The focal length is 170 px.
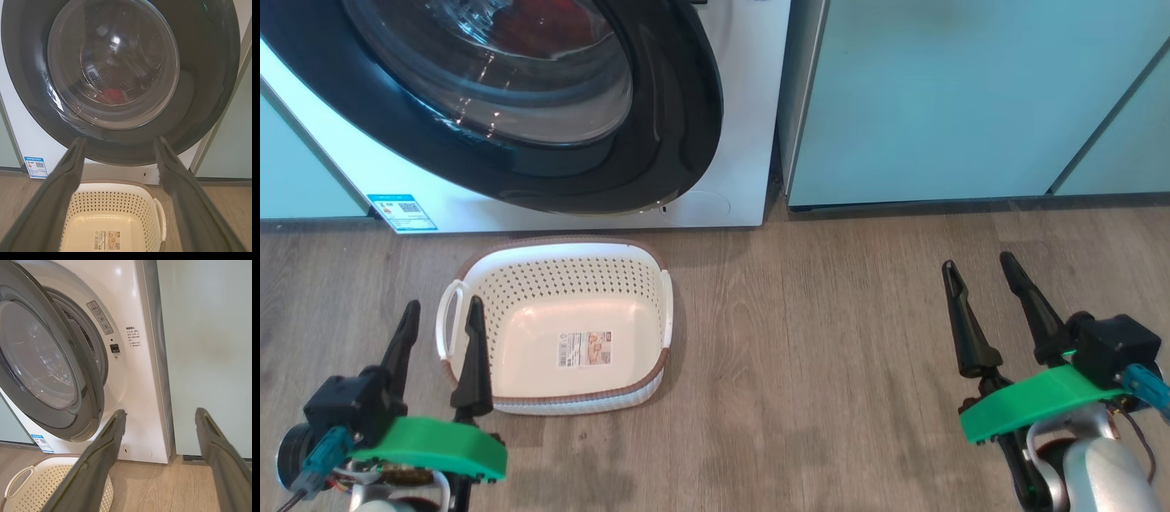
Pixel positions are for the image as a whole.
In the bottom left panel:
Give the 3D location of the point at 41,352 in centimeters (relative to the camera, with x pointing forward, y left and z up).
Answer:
(58.0, 25.6, 10.4)

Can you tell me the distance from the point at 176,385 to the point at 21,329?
468mm

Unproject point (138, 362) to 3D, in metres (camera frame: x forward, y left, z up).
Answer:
(0.448, -0.032, 0.059)

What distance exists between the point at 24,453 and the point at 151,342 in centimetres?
93.1

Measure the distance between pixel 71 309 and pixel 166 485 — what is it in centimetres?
62.6

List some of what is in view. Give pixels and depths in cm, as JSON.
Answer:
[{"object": "white washing machine", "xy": [142, 382], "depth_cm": 47.6}]

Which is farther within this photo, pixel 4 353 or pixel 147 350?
pixel 4 353

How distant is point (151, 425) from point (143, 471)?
23.6 centimetres

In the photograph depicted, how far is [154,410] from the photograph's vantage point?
515 mm

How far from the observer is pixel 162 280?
0.34 m

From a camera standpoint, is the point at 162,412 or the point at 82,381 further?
the point at 162,412

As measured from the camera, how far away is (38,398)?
0.64 metres

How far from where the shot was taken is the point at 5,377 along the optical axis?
630 mm

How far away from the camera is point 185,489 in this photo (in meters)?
0.56

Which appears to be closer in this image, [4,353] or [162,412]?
[162,412]

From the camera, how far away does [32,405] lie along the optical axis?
2.116 ft

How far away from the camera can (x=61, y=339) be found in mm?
332

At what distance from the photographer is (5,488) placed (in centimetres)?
80.9
